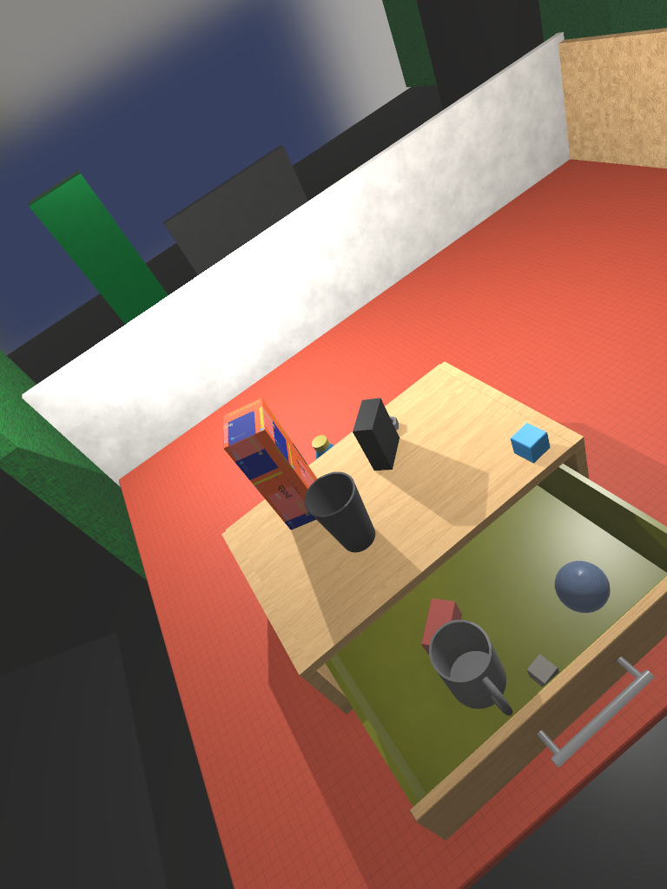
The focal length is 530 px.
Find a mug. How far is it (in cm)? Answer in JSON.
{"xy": [465, 660], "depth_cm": 72.7}
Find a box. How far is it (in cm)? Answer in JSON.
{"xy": [376, 434], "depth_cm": 78.3}
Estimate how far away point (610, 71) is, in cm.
131.8
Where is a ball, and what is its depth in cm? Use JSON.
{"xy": [582, 587], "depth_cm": 67.1}
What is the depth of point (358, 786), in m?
0.700
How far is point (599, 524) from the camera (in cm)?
77.4
